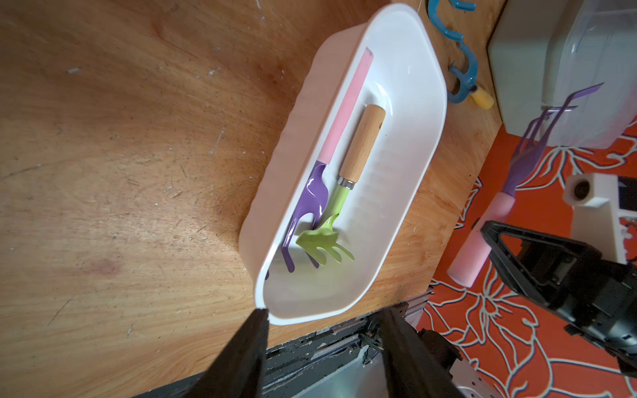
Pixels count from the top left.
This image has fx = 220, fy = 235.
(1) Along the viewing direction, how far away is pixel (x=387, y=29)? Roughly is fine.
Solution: 17 cm
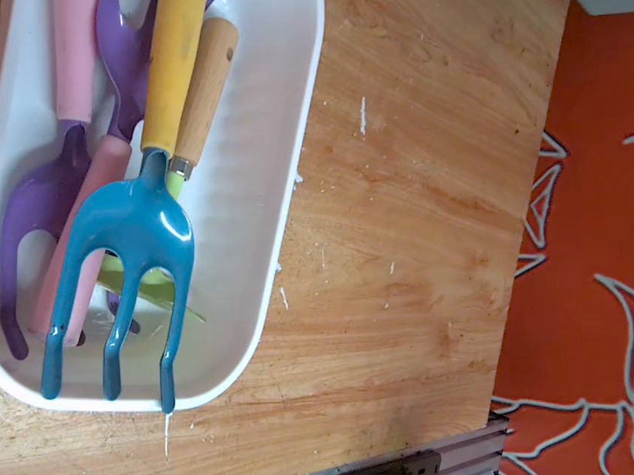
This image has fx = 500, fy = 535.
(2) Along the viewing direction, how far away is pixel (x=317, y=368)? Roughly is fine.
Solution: 44 cm
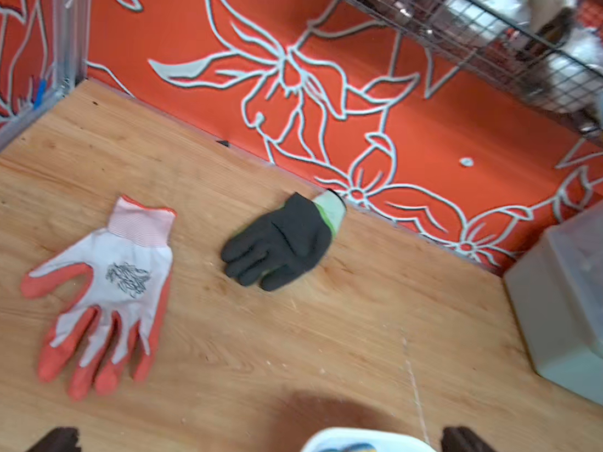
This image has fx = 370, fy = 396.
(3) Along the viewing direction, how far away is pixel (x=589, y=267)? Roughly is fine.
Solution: 58 cm
